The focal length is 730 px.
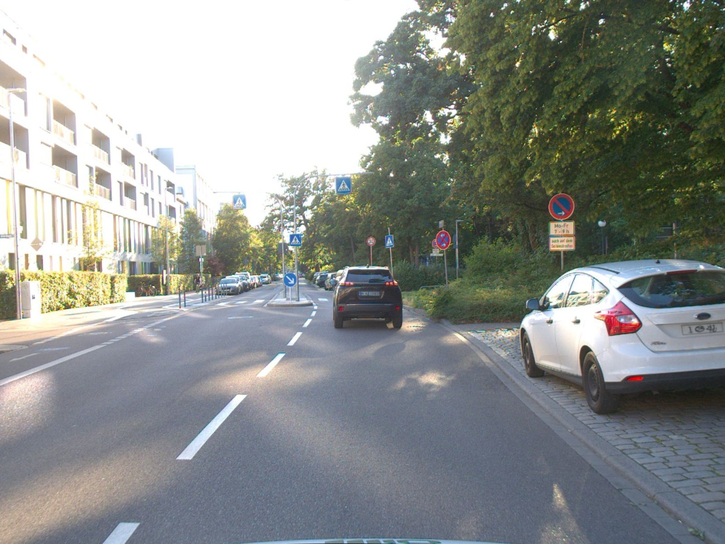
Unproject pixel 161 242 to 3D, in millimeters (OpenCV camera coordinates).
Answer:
(-19669, -2747, 71239)

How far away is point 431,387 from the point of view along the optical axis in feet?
31.2

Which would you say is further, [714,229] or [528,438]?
[714,229]

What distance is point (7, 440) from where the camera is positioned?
22.4 feet

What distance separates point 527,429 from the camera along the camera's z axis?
704 centimetres

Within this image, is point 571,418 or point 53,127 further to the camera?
point 53,127

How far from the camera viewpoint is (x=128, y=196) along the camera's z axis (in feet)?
231

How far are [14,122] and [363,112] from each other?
24149 mm

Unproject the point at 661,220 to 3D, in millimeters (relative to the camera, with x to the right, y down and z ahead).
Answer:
(5748, -940, 14201)

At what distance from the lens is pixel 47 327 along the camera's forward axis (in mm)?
24166

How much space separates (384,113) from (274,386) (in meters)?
15.4

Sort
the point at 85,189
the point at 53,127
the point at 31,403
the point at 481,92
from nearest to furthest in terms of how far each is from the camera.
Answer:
the point at 31,403
the point at 481,92
the point at 53,127
the point at 85,189

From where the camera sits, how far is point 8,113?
3914 cm

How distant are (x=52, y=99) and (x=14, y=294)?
2201cm

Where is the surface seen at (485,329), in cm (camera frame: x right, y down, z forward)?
(289, 129, 1728)

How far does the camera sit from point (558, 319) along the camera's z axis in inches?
347

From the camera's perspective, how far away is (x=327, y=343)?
14.8m

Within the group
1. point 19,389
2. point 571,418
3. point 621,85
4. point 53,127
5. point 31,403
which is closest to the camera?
point 571,418

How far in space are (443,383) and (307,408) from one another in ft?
8.11

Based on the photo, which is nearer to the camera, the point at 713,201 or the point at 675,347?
the point at 675,347

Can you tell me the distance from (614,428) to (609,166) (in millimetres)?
13038

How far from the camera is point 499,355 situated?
1254 centimetres

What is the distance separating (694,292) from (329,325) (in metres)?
11.7
